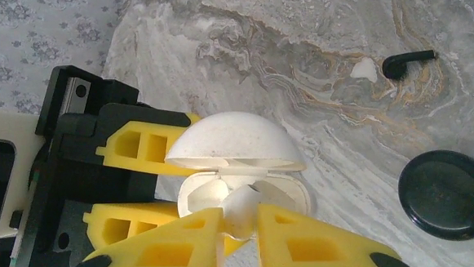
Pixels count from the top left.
- If the white earbud at (245, 208) shifted slightly left in the frame, would the horizontal distance between the white earbud at (245, 208) and the black round disc shrink?
- No
- Sweeping your eyes across this photo in one direction, from which side, right or left, should you start so that the white earbud at (245, 208) is seen before the black round disc?
- Left
- Considering only the white earbud at (245, 208) and the black round disc, is the white earbud at (245, 208) in the foreground or the background?
- The foreground
- If someone denied that the black round disc is nearer the camera than the white earbud at (245, 208), would they be right or wrong?
- Right
